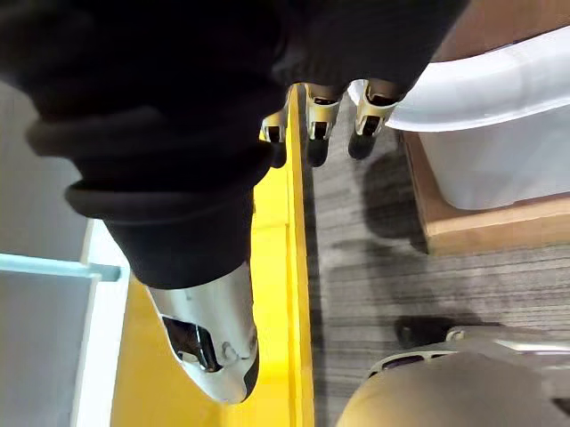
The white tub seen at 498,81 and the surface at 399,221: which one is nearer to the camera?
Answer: the white tub seen at 498,81
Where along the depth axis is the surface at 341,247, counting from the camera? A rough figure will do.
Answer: approximately 27 inches
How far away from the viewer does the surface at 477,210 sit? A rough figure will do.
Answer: approximately 15 inches
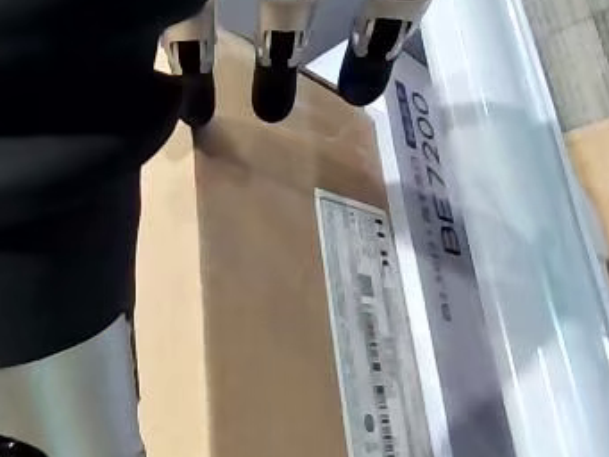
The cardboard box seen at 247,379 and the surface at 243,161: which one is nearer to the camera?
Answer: the cardboard box seen at 247,379
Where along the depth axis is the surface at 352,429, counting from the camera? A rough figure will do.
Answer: approximately 7 inches
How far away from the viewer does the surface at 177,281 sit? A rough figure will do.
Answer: approximately 6 inches
